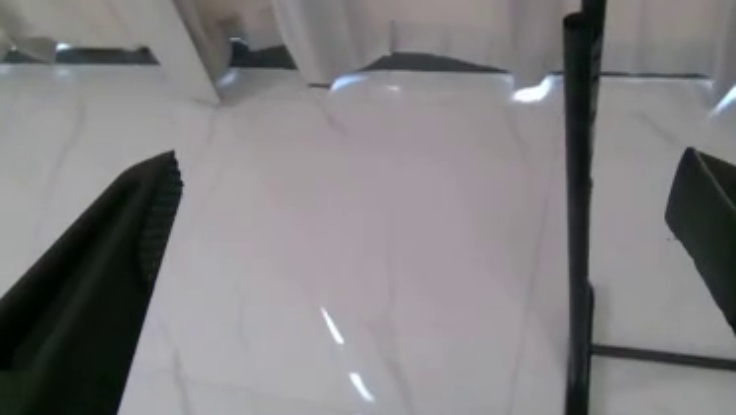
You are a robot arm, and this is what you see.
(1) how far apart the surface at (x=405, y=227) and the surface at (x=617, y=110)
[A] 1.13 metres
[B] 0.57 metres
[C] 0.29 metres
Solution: B
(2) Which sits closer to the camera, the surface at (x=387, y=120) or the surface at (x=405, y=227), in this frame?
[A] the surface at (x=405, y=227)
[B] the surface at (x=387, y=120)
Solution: A
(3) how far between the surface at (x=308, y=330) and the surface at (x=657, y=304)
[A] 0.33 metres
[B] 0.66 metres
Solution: B
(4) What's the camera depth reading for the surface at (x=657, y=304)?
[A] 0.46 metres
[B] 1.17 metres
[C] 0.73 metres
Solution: B
